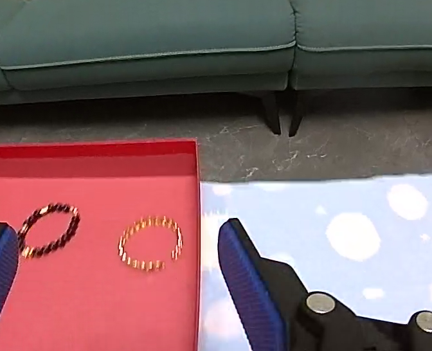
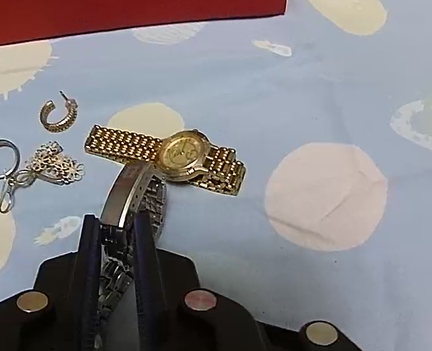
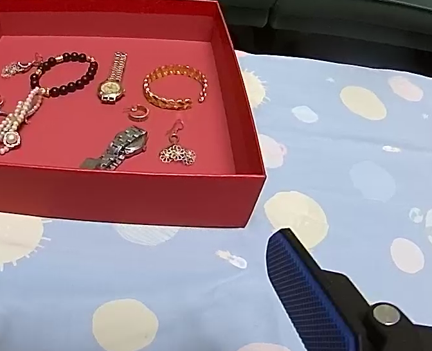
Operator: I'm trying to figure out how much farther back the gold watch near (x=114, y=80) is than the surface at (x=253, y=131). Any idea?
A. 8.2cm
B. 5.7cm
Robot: A
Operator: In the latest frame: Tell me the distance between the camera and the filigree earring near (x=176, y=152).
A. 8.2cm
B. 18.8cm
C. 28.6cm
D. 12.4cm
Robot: C
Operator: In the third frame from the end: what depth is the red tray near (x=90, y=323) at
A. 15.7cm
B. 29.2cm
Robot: B
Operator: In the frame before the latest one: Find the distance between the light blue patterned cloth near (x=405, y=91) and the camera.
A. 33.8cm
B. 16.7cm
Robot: B
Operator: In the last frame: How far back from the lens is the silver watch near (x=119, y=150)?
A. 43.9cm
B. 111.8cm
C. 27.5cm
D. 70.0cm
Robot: C
